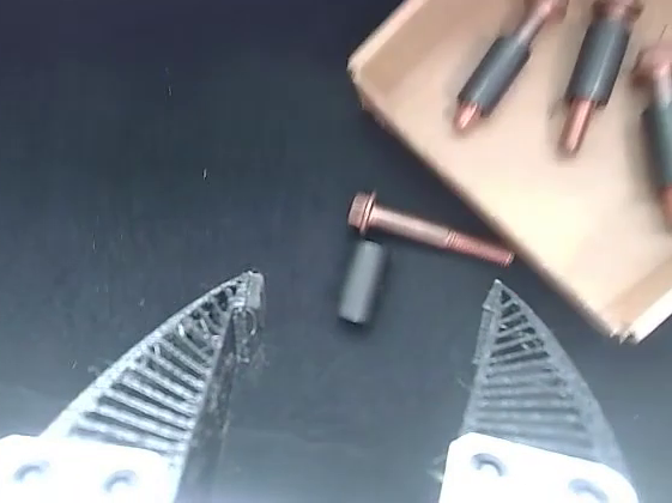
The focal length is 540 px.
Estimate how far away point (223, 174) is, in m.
0.29
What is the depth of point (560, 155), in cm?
23.7
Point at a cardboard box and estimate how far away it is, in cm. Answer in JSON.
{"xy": [433, 108], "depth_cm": 25.8}
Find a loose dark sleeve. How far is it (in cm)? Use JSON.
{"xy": [361, 278], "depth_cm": 24.5}
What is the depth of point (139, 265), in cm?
29.2
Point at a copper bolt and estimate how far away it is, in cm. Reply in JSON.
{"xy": [427, 231], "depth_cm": 24.6}
